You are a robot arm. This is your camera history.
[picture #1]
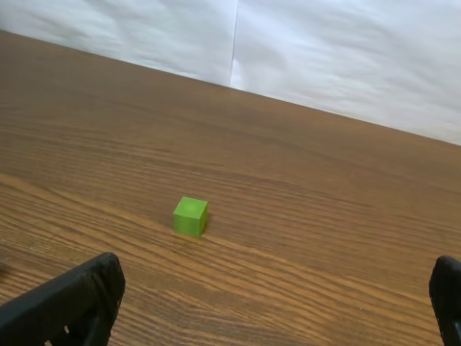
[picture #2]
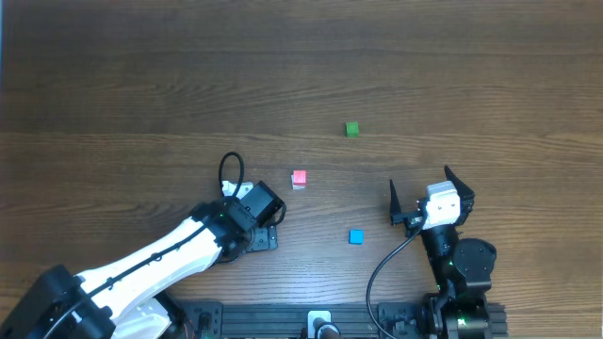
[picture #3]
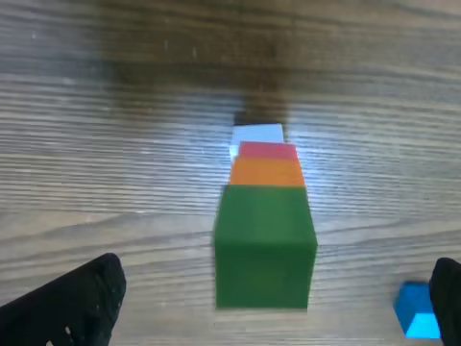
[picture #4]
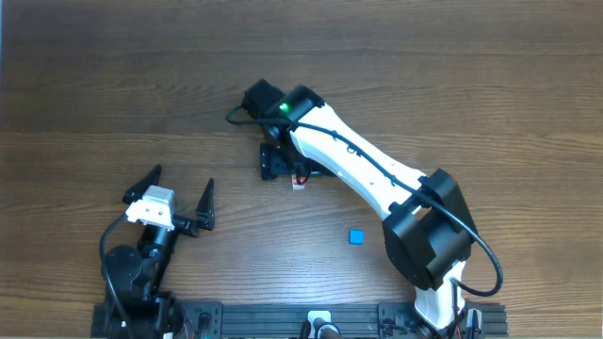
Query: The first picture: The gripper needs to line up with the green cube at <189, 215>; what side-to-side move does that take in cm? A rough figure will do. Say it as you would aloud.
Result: left nine centimetres
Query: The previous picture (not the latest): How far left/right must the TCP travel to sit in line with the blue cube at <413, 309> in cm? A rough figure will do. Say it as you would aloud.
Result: right nine centimetres
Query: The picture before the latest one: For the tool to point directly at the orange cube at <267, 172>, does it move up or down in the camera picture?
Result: up
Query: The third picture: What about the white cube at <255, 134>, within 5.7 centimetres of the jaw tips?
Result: no
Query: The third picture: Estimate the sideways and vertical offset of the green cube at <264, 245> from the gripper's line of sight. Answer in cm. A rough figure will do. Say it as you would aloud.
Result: left zero centimetres, up two centimetres
